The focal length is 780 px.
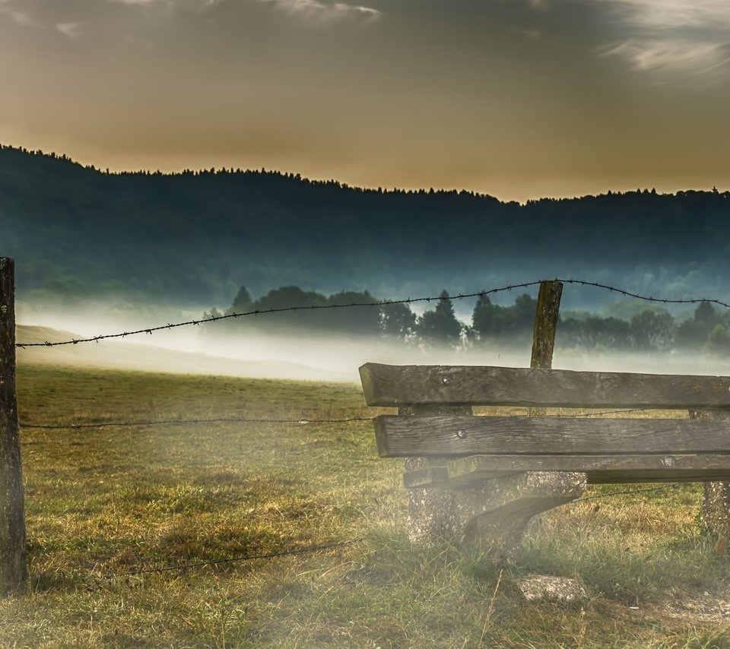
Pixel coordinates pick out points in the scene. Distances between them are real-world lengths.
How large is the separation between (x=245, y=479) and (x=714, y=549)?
28.4 ft

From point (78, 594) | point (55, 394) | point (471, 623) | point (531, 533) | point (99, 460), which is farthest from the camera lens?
point (55, 394)

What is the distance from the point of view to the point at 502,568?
20.2 ft

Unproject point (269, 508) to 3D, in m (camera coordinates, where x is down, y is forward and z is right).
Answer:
(2.50, 10.64, -1.30)

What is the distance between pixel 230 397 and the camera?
148ft

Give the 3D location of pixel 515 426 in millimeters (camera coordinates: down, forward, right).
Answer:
(765, 5852, 1129)

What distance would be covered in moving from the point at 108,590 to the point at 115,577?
1.06ft

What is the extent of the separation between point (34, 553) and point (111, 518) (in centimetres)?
197

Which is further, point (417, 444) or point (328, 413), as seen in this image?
point (328, 413)

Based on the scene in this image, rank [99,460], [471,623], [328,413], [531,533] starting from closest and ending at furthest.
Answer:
1. [471,623]
2. [531,533]
3. [99,460]
4. [328,413]

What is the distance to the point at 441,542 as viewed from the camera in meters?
6.37

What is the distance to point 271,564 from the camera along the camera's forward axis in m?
7.43

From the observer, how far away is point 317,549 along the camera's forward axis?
7.62 meters

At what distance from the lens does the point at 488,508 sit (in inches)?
250

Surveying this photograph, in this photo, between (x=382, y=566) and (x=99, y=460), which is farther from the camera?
(x=99, y=460)

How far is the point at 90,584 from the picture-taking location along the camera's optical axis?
6734 mm

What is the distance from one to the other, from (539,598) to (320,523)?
4173mm

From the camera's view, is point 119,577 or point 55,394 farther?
point 55,394

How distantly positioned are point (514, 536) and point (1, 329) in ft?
14.9

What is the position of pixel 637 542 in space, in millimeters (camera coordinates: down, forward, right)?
(2186, 7852, 2735)

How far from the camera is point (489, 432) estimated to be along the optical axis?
5.79m

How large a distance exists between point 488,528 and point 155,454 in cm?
1343

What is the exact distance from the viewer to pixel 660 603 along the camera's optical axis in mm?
6301
